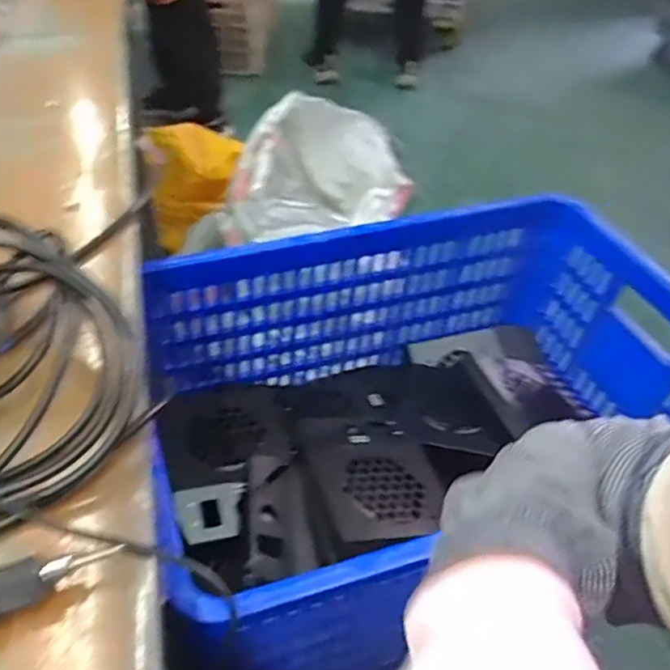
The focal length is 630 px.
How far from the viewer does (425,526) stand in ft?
2.25

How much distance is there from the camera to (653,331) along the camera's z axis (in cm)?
79.8

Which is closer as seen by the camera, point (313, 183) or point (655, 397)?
point (655, 397)

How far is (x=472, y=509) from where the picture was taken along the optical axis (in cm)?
28.3

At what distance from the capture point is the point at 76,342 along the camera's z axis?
0.47 m

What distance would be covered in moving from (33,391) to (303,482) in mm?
348

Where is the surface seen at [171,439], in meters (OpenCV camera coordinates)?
(-0.190, 0.122, 0.707)

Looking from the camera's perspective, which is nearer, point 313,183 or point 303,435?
point 303,435

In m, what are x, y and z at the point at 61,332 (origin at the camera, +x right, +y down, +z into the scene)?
(-0.210, -0.002, 0.465)

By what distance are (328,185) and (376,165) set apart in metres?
0.12

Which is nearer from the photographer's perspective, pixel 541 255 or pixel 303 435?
pixel 303 435

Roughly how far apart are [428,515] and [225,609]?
0.31 m

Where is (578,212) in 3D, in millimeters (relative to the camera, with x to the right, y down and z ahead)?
(325, -163, 893)

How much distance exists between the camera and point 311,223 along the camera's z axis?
1222 mm

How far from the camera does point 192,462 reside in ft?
2.31

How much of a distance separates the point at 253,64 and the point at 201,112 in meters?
0.34

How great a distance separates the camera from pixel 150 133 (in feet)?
6.11

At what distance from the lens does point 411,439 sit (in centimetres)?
79.5

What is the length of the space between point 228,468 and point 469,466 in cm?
29.0

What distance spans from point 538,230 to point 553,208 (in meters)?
0.04

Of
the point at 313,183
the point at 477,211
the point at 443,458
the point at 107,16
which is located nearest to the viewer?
the point at 443,458

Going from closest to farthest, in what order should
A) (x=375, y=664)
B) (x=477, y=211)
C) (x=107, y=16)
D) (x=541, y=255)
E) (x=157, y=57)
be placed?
(x=375, y=664)
(x=477, y=211)
(x=541, y=255)
(x=107, y=16)
(x=157, y=57)

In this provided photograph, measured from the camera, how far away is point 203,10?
221.9 centimetres
